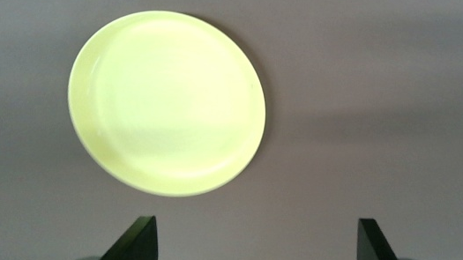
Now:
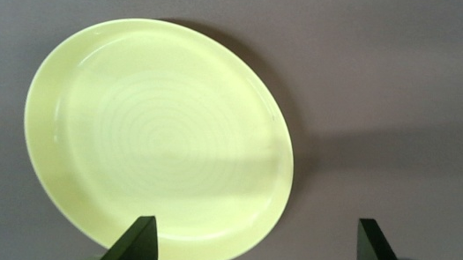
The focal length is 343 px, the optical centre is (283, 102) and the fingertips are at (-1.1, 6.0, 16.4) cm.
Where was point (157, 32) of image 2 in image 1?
[176, 21]
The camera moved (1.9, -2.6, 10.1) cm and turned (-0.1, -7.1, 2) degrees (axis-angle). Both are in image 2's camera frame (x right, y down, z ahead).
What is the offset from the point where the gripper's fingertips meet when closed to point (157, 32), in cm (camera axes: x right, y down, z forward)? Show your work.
In image 1: (176, 21)
Lens distortion: small
With the camera's turn undone = (176, 21) rotated by (0.1, 7.1, -2) degrees = (218, 26)
Parallax in x = 218 - 157 = 61 px
Pixels from centre = 218 - 283 = -65 px
Depth = (focal length * move right - pixels from centre * move ahead) / parallax = (343 * 1.9 - (-65) * 10.1) / 61 = (651.7 - (-656.5)) / 61 = 1308.2 / 61 = 21.4 cm
Right of the camera ≈ -8.0 cm
Down from the camera ≈ -4.5 cm
Offset = (right, down, depth) - fingertips = (-8.0, -4.5, 21.4) - (-1.1, 6.0, 16.4) = (-6.9, -10.5, 5.0) cm
Would the fingertips close on that exact spot? no
